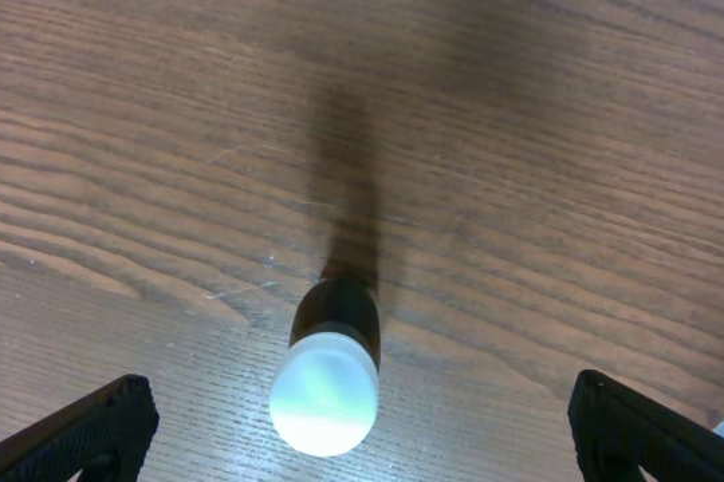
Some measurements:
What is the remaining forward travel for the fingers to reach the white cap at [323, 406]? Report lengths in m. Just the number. 0.012
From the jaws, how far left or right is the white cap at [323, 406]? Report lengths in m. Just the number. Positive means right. -0.006
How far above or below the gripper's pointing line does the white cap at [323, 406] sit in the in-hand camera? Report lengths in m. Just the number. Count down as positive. 0.016
